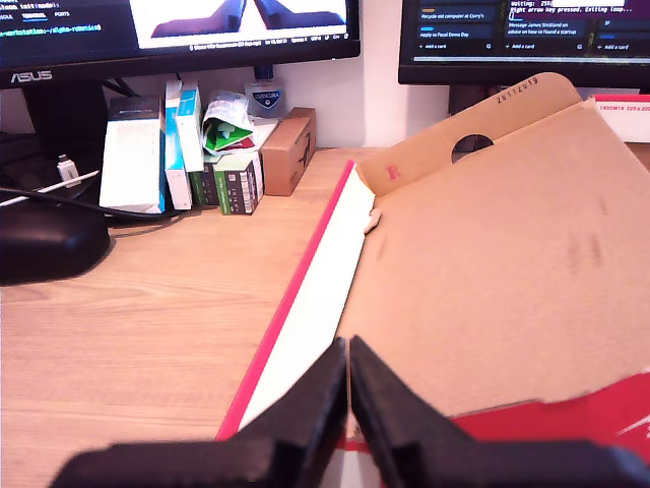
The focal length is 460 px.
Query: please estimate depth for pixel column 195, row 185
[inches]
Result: 18.0
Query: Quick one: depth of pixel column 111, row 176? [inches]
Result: 17.4
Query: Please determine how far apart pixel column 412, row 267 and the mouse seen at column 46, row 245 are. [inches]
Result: 11.3
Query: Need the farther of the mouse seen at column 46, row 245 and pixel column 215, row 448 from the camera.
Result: mouse seen at column 46, row 245
